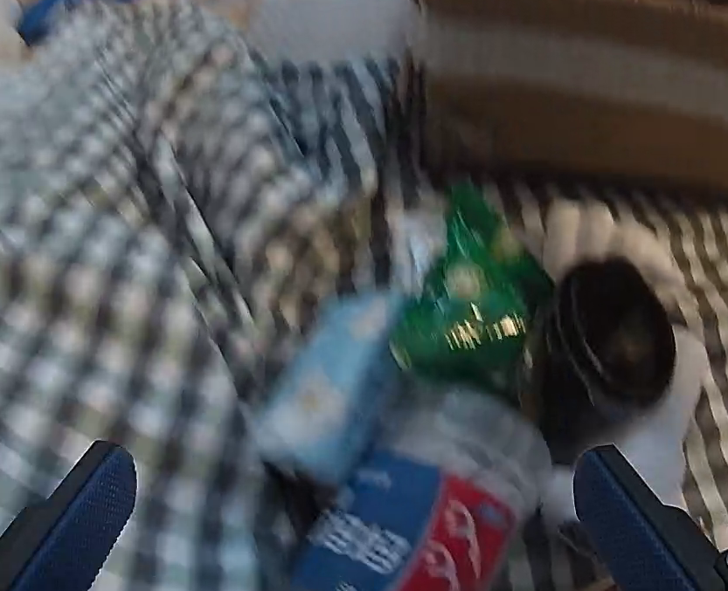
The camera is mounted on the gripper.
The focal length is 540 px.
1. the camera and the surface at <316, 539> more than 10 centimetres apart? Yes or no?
Yes
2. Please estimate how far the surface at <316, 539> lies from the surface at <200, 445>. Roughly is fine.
5 centimetres
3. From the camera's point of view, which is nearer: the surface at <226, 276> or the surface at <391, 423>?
The surface at <391, 423>
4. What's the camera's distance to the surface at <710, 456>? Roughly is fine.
19 centimetres
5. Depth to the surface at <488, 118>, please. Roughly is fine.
24 centimetres
